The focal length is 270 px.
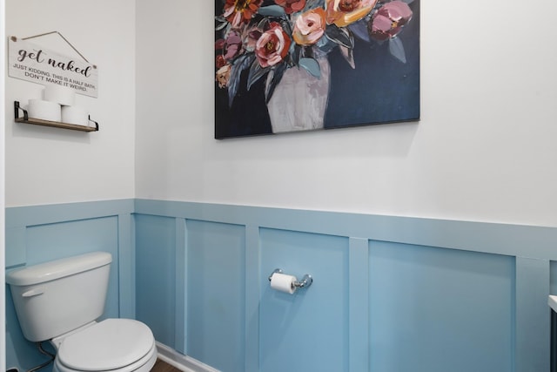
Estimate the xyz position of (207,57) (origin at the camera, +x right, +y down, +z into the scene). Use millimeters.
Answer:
(-366, -660, 1370)

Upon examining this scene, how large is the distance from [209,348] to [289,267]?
0.68 meters

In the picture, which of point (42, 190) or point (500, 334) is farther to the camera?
point (42, 190)

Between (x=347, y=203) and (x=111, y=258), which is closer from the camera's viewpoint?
(x=347, y=203)

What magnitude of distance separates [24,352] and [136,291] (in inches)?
21.1

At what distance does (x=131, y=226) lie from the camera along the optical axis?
5.47ft

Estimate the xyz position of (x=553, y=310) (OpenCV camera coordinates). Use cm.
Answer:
(75, 34, 73)

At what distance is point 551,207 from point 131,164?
1.94 metres

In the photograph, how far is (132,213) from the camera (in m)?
1.67

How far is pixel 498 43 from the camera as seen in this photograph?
809 millimetres

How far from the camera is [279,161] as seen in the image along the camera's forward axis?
3.88 ft

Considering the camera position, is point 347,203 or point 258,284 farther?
point 258,284

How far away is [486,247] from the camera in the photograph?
2.72ft

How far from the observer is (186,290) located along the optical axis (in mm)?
1468

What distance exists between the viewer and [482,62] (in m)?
0.83

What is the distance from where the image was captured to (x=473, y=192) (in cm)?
85

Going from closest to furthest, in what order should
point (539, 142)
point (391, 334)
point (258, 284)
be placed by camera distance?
point (539, 142) < point (391, 334) < point (258, 284)

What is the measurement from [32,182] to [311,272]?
4.49 ft

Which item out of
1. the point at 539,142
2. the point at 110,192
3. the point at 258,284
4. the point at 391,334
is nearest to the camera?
the point at 539,142

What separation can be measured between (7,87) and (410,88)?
1.67 meters

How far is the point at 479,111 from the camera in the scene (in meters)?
0.84

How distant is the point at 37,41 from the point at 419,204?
183cm

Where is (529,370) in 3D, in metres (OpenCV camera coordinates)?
(0.75, 0.55, 0.79)
